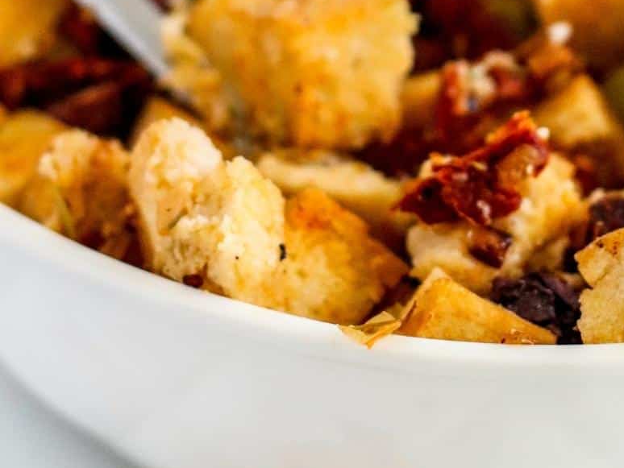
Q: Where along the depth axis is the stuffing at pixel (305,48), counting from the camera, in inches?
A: 10.3 in.
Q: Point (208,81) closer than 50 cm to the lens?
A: Yes.
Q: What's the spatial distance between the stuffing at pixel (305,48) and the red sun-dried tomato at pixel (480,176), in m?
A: 0.033 m.
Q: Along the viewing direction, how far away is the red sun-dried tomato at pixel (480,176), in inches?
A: 9.6 in.
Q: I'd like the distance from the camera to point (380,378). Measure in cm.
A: 22.0 cm.
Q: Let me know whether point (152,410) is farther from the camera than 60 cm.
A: No.
